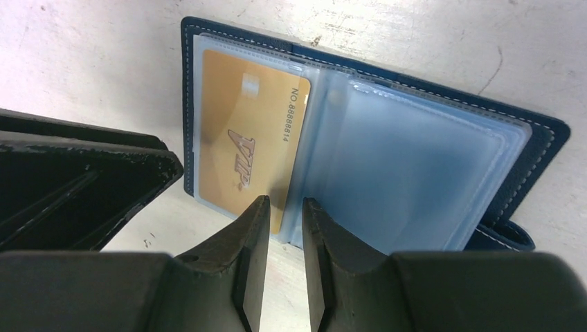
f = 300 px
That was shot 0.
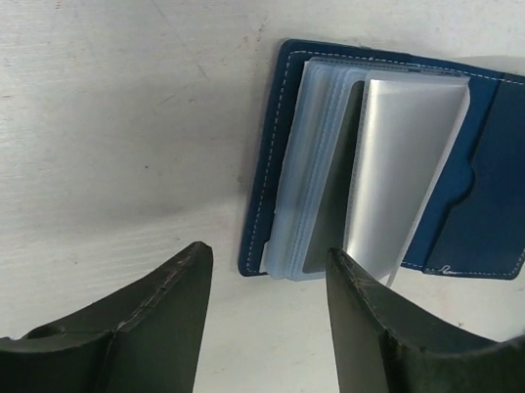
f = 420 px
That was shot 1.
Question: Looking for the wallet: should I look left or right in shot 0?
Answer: Right

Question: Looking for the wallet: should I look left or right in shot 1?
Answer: Right

